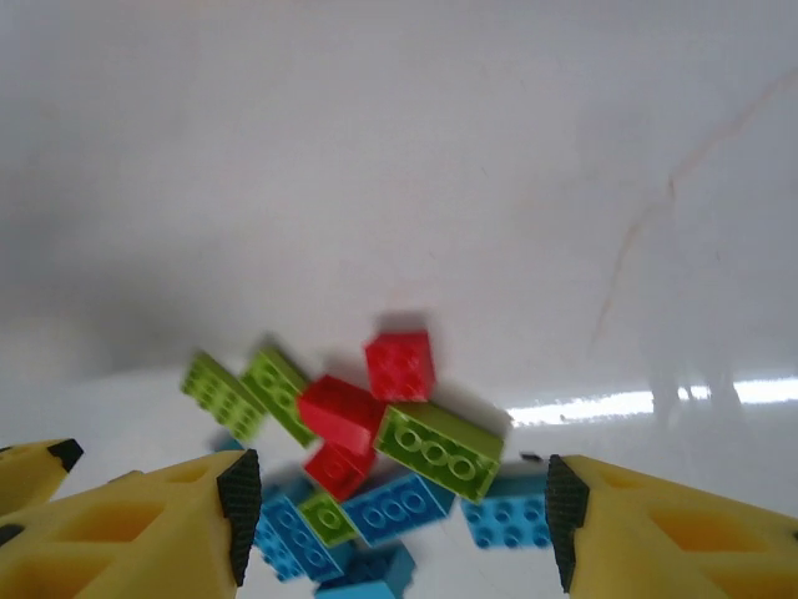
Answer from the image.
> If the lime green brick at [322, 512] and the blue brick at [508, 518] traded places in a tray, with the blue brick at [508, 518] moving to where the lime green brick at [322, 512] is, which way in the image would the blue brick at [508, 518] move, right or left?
left
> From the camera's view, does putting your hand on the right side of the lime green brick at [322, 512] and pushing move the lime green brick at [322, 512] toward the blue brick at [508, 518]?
no
